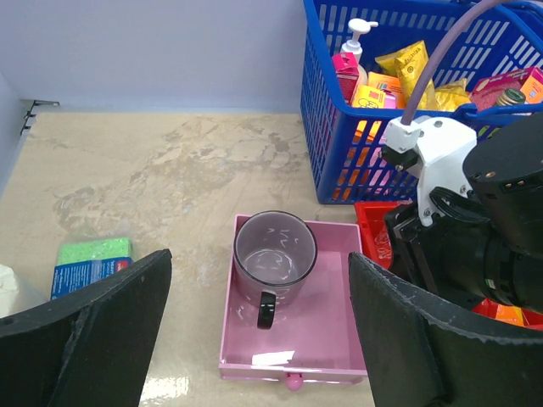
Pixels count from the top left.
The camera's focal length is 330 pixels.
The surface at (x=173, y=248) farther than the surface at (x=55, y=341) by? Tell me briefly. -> About 14.3 inches further away.
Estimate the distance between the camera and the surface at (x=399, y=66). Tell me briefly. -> Estimated at 19.0 inches.
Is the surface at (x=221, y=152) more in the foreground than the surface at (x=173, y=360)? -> no
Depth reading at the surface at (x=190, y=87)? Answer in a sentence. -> I'd estimate 23.0 inches.
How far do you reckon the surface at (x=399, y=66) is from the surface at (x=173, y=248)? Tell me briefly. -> About 16.2 inches apart.
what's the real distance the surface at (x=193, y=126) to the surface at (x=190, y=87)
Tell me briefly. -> Best guess: 3.0 inches.
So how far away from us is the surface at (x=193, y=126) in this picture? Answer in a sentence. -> The surface at (x=193, y=126) sits about 22.3 inches away.
